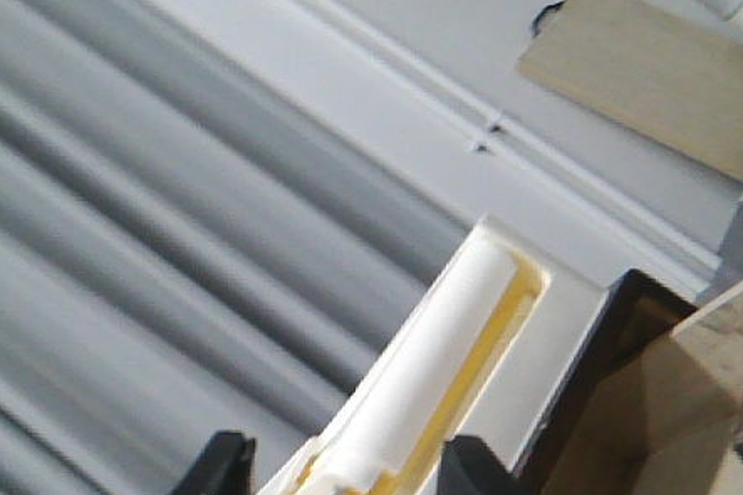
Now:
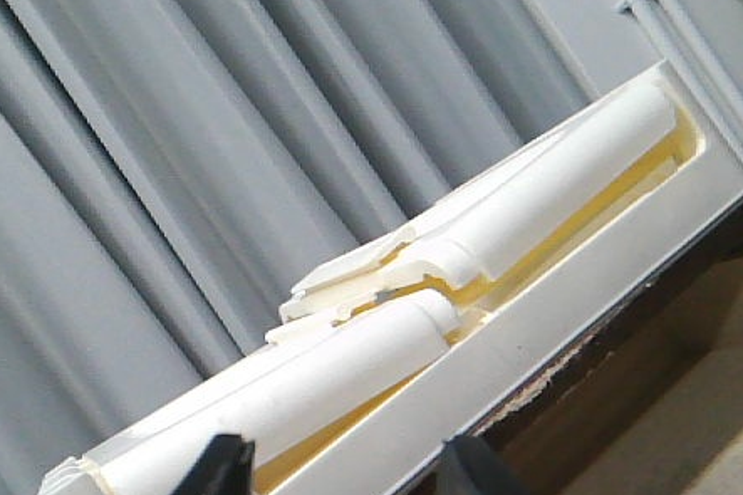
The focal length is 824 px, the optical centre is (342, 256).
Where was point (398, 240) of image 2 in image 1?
[307, 455]
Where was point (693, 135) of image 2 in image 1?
[535, 270]
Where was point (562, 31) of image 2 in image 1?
[432, 183]
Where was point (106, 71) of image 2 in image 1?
[14, 361]
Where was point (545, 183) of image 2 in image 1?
[418, 360]
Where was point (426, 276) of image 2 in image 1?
[336, 487]
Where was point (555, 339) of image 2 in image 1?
out of view
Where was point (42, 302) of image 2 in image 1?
out of view
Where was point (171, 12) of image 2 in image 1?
[63, 286]
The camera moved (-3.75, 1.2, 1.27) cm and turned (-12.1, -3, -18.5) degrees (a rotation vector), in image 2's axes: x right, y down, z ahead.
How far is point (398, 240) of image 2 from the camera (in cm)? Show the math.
Same point in image 1: (307, 455)
Lens distortion: small
With the camera's turn undone = (307, 455) rotated by (12.1, 3, 18.5) degrees = (318, 266)
Shift in x = 318 - 398 = -80 px
Pixels from centre = 318 - 342 = -24 px
Depth = (focal length × move right - pixels from centre × move ahead) / shift = (824 × (-3.75) - (-24) × 1.27) / (-80) = (-3090 - (-30.48)) / (-80) = -3059.52 / (-80) = 38.2 cm
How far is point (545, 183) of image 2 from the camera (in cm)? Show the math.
Same point in image 1: (418, 360)
Lens distortion: small
With the camera's turn undone = (418, 360) rotated by (12.1, 3, 18.5) degrees = (451, 214)
Shift in x = 451 - 545 = -94 px
Pixels from centre = 451 - 342 = 109 px
Depth = (focal length × move right - pixels from centre × move ahead) / shift = (824 × (-3.75) - 109 × 1.27) / (-94) = (-3090 - 138.43) / (-94) = -3228.43 / (-94) = 34.3 cm
